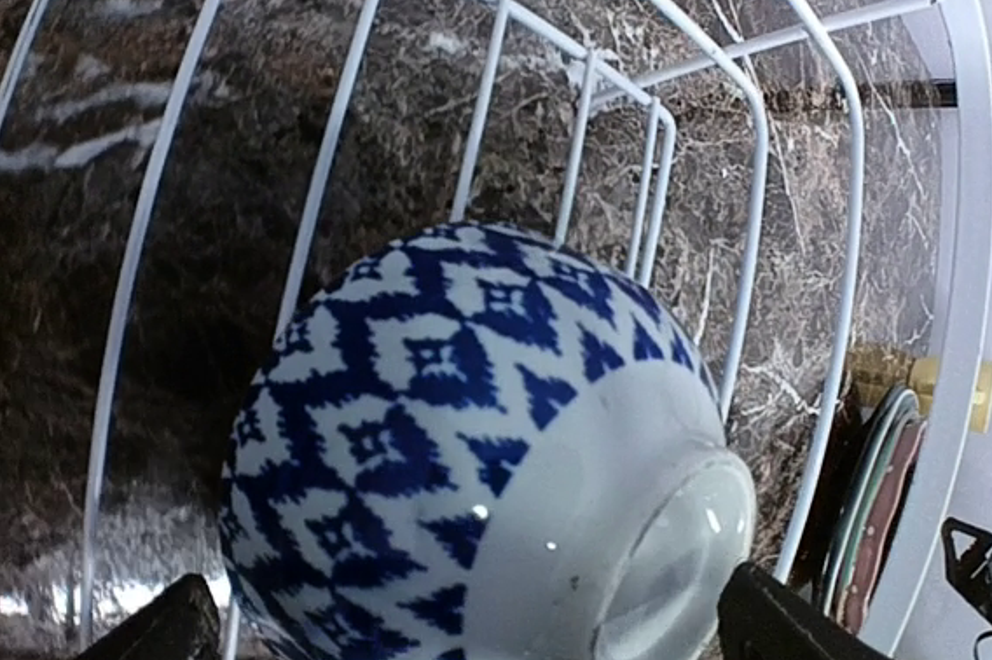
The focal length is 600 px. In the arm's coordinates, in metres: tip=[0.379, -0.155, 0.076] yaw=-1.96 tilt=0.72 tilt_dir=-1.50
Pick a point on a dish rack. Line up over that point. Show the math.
Dish rack: pixel (963, 316)
Where the gripper would land: (471, 611)
Offset right in the image: about 0.102 m
Offset up in the image: about 0.044 m
Image right, in the arm's axes = (cos(yaw), sin(yaw)) = (cos(-1.96), sin(-1.96)) = (-0.379, -0.925)
Image up, in the arm's axes = (-sin(yaw), cos(yaw)) = (0.925, -0.379)
Move = offset right * image right + offset up * image up = 0.102 * (-0.379, -0.925) + 0.044 * (0.925, -0.379) = (0.002, -0.111) m
Goal = tip + move = (0.379, -0.155) + (0.002, -0.111) = (0.381, -0.266) m
Distance to move = sqrt(0.002^2 + (-0.111)^2) = 0.111 m
Lined up already (within 0.02 m)? 0.111 >= 0.02, so no
